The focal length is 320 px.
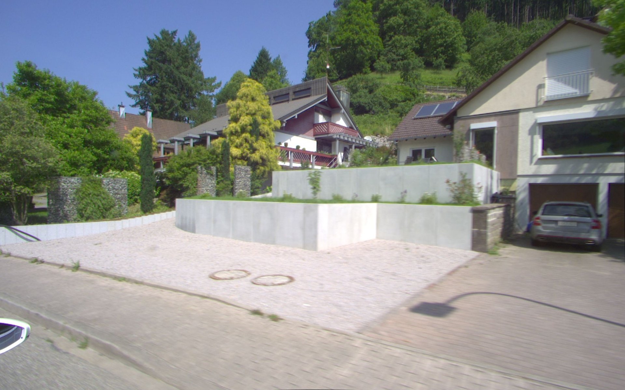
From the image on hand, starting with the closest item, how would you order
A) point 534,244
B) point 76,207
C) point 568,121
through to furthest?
point 534,244 → point 76,207 → point 568,121

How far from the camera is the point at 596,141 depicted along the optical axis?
62.3 ft

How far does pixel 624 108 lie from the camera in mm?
12233

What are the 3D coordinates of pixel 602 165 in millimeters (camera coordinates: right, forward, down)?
(11517, 12708, -1350)

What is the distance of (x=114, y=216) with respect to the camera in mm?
13188

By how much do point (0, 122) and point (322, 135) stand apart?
20.3m

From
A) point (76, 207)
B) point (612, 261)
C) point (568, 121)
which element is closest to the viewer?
point (612, 261)

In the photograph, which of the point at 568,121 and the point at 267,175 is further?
the point at 267,175

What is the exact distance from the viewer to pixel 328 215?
8.50m

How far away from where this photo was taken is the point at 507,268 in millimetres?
7027

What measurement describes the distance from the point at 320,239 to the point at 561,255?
665 cm

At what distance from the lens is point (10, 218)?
1168cm

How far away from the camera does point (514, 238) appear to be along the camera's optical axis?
12.6m

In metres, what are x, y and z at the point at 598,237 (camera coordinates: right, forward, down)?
(7.89, 8.84, 0.97)

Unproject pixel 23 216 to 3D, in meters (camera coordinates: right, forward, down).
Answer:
(-10.05, 11.11, 0.51)

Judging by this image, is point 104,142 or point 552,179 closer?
point 552,179

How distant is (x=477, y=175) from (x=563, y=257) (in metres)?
3.41

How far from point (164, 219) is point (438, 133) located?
16402mm

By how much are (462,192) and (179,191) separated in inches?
507

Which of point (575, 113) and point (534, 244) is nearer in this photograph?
point (534, 244)

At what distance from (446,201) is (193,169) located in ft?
36.8

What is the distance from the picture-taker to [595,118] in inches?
504

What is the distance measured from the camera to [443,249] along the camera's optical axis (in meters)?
9.29
